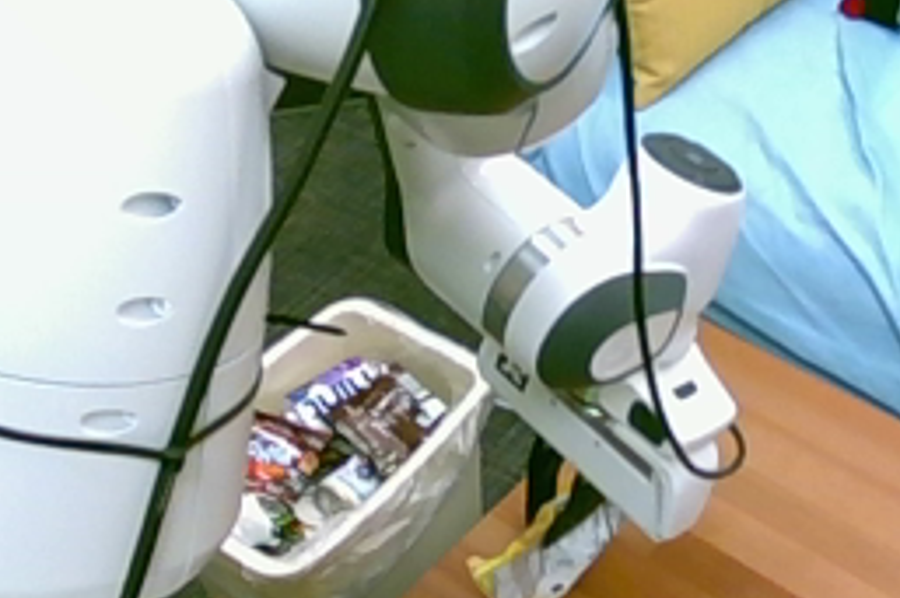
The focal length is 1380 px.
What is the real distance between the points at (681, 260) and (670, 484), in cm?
16.1
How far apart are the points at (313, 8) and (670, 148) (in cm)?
43.1
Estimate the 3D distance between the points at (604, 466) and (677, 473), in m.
0.073
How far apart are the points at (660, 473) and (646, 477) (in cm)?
1.6
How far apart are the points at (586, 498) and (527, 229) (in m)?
0.264
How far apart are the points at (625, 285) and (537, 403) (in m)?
0.223
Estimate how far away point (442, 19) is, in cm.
38.4
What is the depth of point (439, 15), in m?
0.383
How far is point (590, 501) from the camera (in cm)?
98.0
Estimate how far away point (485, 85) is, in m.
0.405
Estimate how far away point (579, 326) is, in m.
0.762
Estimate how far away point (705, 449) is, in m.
0.905
